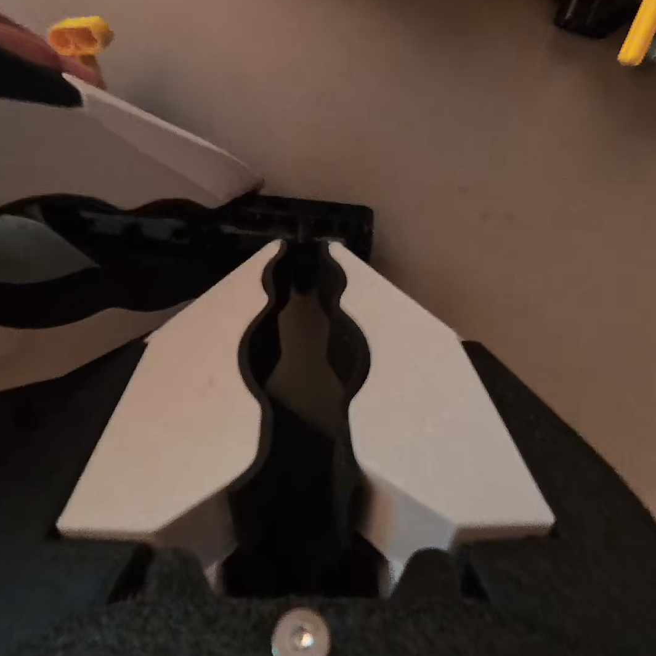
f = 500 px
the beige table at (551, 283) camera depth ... 161 millimeters
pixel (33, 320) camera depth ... 113 millimeters
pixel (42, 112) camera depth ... 86 millimeters
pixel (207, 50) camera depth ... 149 millimeters
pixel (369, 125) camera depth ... 152 millimeters
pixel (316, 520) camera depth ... 166 millimeters
